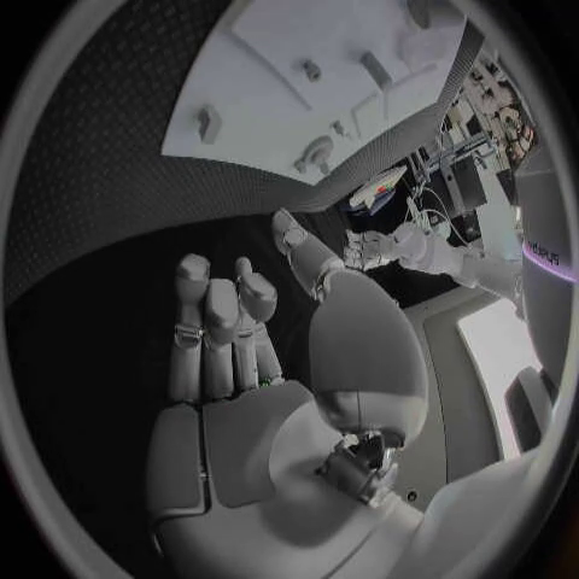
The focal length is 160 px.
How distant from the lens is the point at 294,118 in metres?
0.167

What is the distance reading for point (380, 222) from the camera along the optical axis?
259.9 centimetres

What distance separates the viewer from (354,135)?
25.7 cm

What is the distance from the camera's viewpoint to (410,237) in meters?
0.372

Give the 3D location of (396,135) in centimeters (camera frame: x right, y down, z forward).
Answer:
(31.2, -34.5, 31.2)

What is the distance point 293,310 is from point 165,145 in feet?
3.005

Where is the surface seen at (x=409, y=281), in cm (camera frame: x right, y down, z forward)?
(238.5, -11.6, 257.1)

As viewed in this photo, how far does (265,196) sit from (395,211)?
307.0 cm

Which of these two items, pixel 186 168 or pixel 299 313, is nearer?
pixel 186 168

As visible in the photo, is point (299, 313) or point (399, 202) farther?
point (399, 202)

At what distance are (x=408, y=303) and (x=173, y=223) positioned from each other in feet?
11.702

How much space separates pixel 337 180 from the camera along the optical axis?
48.8cm

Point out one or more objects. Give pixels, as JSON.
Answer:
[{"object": "board", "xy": [265, 74]}]

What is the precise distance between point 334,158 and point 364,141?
8.4cm

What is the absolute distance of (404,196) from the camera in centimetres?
225.7

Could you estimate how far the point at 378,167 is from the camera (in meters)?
0.529

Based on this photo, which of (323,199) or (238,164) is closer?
(238,164)

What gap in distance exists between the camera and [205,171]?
0.586 ft
